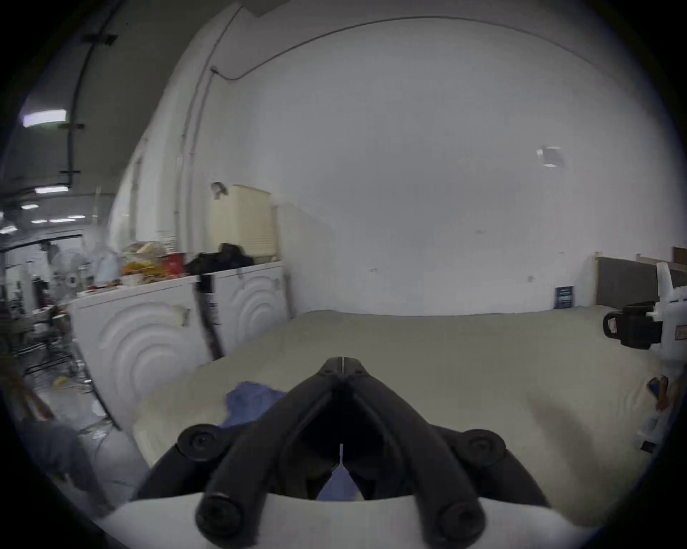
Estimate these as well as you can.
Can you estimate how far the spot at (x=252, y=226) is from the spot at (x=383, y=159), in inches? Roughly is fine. around 36 in
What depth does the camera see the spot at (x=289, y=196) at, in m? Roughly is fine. around 1.37 m
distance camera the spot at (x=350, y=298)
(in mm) around 1307 mm
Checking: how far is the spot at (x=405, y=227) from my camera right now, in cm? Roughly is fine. around 112 cm
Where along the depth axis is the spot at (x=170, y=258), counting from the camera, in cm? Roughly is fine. around 63 cm
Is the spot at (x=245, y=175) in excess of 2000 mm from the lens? no
